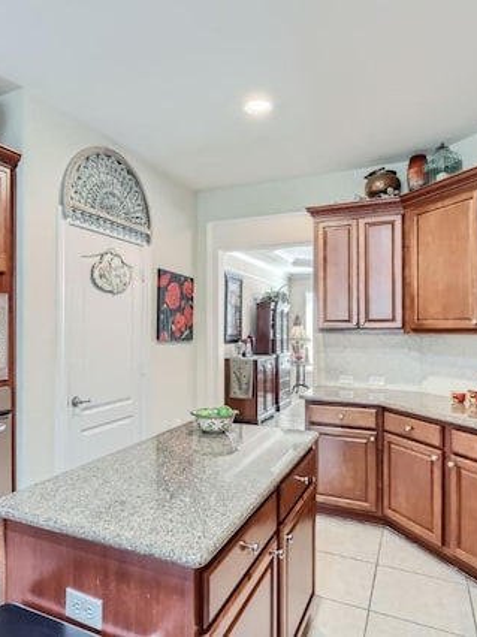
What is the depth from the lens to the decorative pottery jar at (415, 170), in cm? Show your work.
Edges: (417, 154), (415, 190)
Physical size across the view ~ 27.3 cm
Apparent size = sqrt((417 - 415)**2 + (190 - 154)**2) = 36 px
Focal length ~ 440 px
Distance = focal length * physical size / apparent size = 440 * 27.3 / 36 = 333.7 cm
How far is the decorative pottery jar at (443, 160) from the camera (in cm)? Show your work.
Edges: (442, 142), (442, 179)
Physical size across the view ~ 25.7 cm
Apparent size = 179 - 142 = 37 px
Distance = focal length * physical size / apparent size = 440 * 25.7 / 37 = 305.6 cm
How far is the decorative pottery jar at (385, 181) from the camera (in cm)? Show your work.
Edges: (364, 183), (401, 183)
Physical size across the view ~ 28.7 cm
Apparent size = 401 - 364 = 37 px
Distance = focal length * physical size / apparent size = 440 * 28.7 / 37 = 341.3 cm
